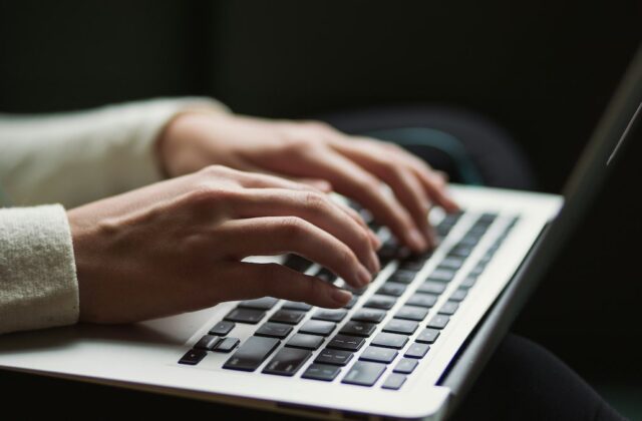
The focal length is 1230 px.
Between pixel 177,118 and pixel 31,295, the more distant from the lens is pixel 177,118.
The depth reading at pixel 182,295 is 707 mm.
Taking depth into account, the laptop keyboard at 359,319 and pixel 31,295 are 190 mm apart.
